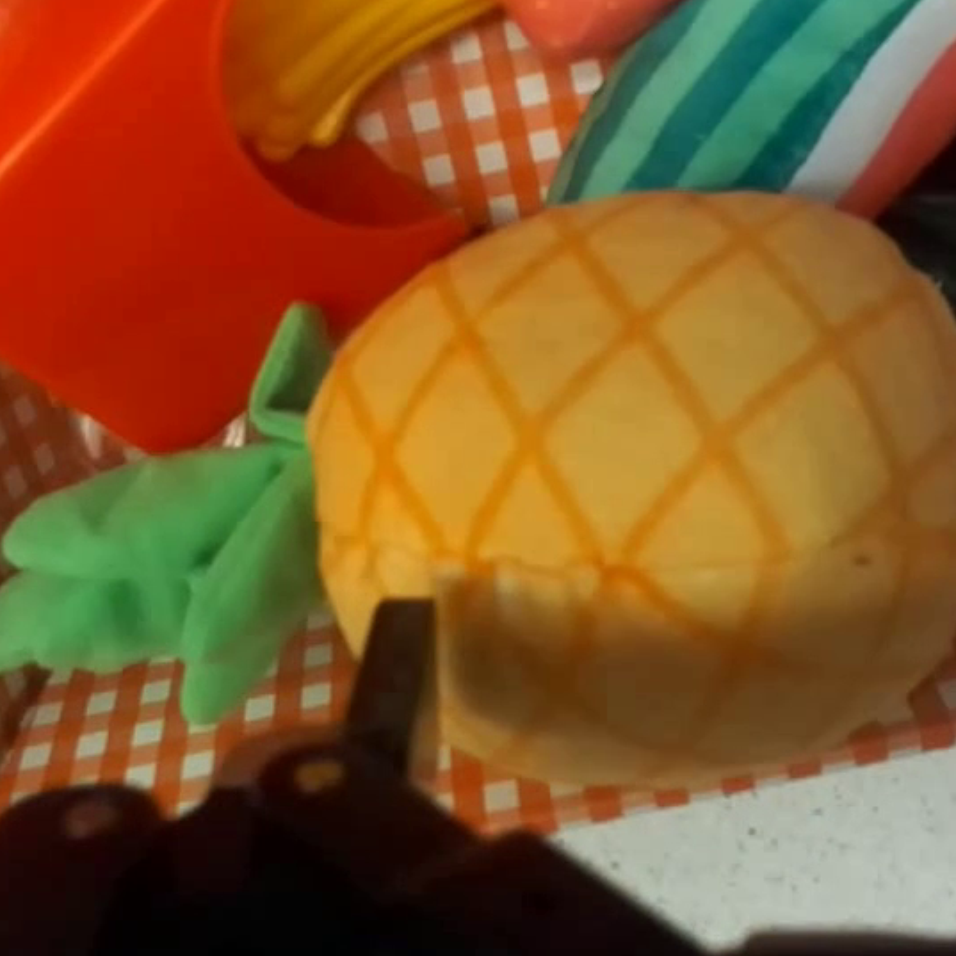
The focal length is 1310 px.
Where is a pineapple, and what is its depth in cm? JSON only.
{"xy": [652, 440], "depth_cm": 15.3}
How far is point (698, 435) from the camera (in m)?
0.152
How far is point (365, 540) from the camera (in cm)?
16.8
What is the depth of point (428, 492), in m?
0.162
